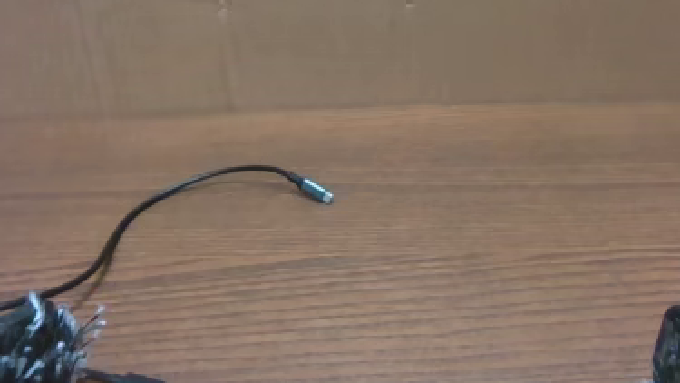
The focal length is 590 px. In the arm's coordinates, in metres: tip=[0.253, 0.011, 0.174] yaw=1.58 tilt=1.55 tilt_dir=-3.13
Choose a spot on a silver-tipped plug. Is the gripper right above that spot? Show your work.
Silver-tipped plug: at (318, 193)
Going straight down, the gripper lands: below the picture
Offset right in the picture ≈ -0.054 m
Offset up in the picture ≈ 0.329 m
Picture right, in the arm's axes = (cos(yaw), sin(yaw)) = (cos(1.58), sin(1.58)) = (-0.009, 1.000)
Picture up, in the arm's axes = (-sin(yaw), cos(yaw)) = (-1.000, -0.009)
Move = offset right · picture right + offset up · picture up = -0.054 · (-0.009, 1.000) + 0.329 · (-1.000, -0.009) = (-0.329, -0.057) m
Goal = tip + move = (0.253, 0.011) + (-0.329, -0.057) = (-0.076, -0.046) m
Length of the move = √((-0.329)² + (-0.057)²) = 0.334 m
Lined up (within 0.02 m)? 0.334 ≥ 0.02, so no
